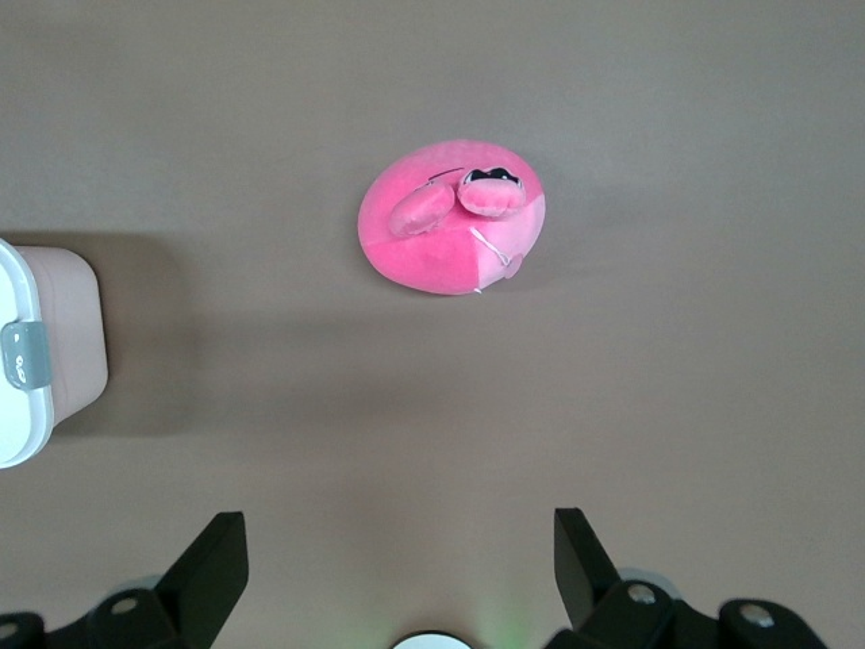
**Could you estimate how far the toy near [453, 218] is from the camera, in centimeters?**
Roughly 44.8 centimeters from the viewpoint.

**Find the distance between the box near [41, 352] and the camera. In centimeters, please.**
Roughly 48.5 centimeters from the viewpoint.

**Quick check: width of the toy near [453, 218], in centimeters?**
18.3 centimeters, roughly.

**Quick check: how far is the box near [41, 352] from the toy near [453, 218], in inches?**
I'd say 15.9 inches.

